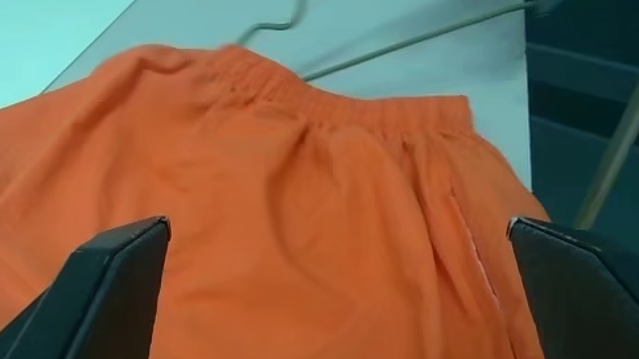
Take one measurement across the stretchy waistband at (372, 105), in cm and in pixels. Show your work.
True span ≈ 19.5 cm
Endpoints: (206, 68), (471, 127)
Span in pixels = √((471 − 206)² + (127 − 68)²) = 271 px
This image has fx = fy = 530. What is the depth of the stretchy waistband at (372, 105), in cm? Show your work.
Distance = focal length × true span / span in pixels = 530 × 19.5 / 271 = 38.1 cm
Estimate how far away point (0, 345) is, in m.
0.065
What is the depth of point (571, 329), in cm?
8.4
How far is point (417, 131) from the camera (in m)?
0.334
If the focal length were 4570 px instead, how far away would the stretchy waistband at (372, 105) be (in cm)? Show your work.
Distance = focal length × true span / span in pixels = 4570 × 19.5 / 271 = 328.8 cm
